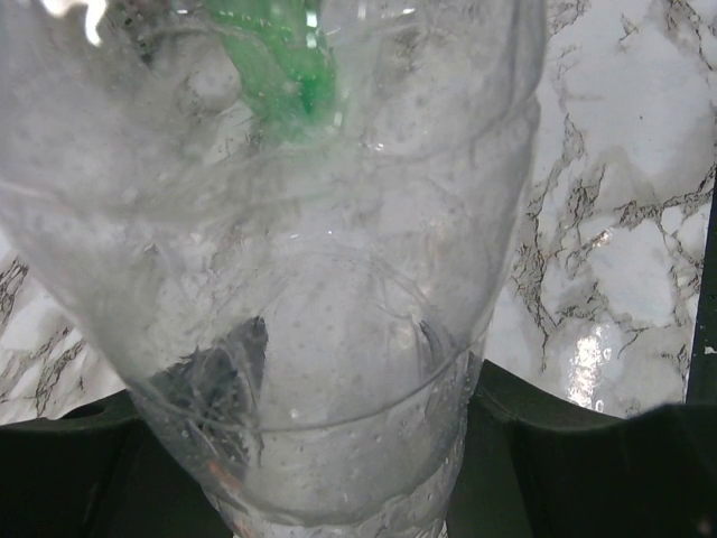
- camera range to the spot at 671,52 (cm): 27.4
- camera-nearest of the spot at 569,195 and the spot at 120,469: spot at 120,469
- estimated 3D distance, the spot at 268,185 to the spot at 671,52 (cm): 26.6
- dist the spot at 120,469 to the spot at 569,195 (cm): 24.7
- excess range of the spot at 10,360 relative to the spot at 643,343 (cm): 4.8
